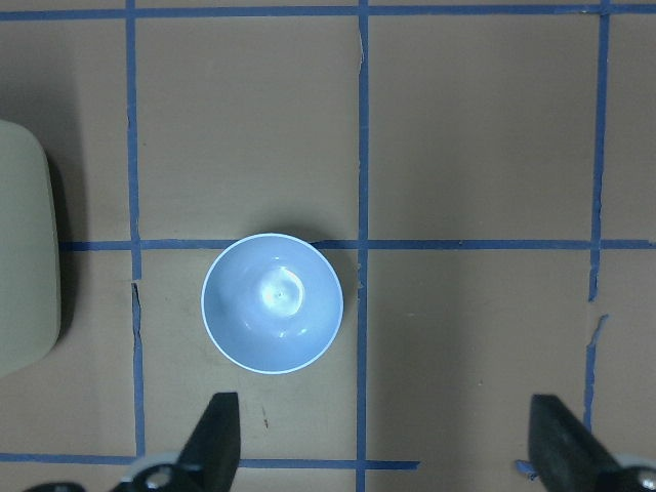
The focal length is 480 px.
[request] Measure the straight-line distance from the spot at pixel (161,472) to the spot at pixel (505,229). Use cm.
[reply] Around 45.5 centimetres.
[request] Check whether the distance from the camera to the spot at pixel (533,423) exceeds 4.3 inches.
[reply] Yes.
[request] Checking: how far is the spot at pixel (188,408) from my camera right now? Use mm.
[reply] Around 526 millimetres.
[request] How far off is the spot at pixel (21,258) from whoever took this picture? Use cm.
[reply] Around 44.8 centimetres.
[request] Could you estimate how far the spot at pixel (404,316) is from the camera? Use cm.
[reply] Around 50.9 centimetres.
